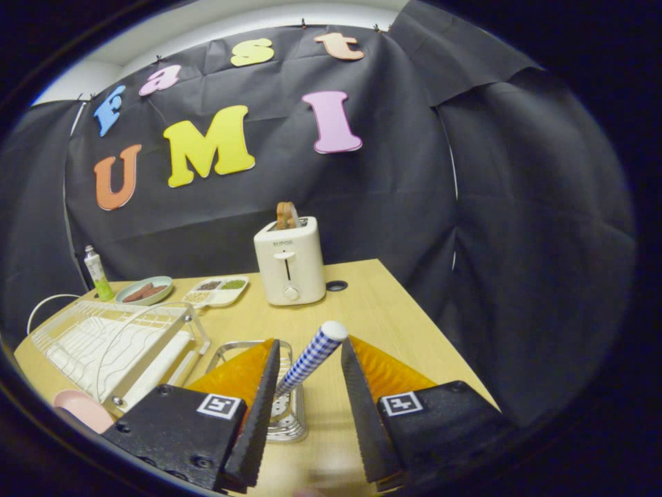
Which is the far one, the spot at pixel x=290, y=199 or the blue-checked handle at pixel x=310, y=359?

Probably the spot at pixel x=290, y=199.

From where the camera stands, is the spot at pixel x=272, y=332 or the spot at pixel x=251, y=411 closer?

The closer one is the spot at pixel x=251, y=411.

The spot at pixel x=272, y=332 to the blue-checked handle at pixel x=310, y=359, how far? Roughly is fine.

It's about 10 in.

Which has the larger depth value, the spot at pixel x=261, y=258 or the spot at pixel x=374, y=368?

The spot at pixel x=261, y=258 is farther.

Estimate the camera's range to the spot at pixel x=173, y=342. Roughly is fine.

Close to 11 in.

